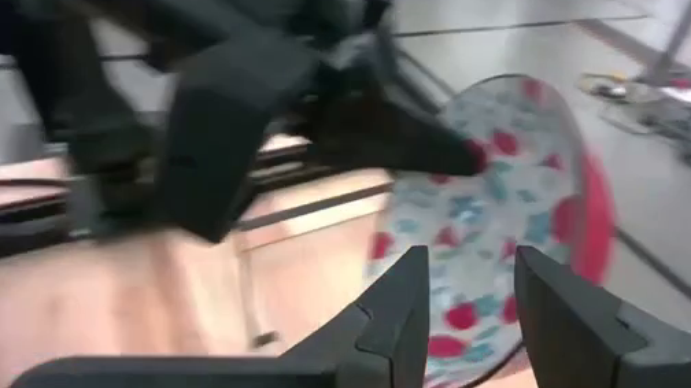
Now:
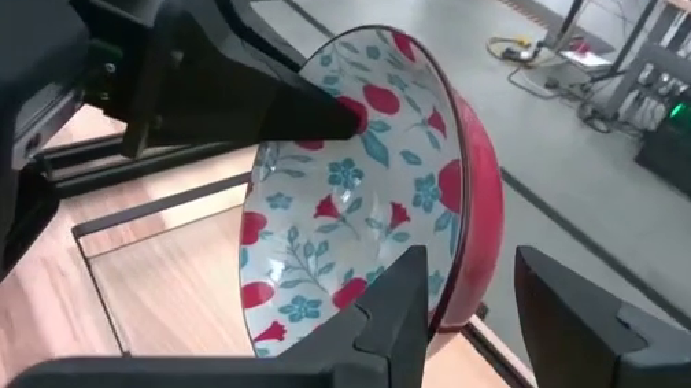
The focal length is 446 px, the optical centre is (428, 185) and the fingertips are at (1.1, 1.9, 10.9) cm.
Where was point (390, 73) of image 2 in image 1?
[515, 117]
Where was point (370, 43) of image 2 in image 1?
[502, 90]
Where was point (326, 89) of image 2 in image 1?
[459, 131]
